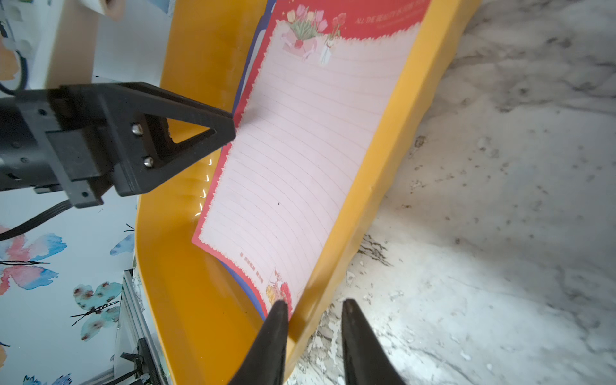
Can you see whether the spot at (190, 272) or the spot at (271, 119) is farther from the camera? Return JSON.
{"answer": "spot at (190, 272)"}

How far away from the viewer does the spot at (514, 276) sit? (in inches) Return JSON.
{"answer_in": 4.1}

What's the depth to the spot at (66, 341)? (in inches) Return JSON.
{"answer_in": 20.6}

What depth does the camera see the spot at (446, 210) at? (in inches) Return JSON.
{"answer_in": 4.9}

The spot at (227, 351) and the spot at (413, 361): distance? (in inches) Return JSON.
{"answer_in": 6.3}

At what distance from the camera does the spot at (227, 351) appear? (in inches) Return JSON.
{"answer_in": 7.9}

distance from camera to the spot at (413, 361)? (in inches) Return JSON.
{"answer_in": 5.2}

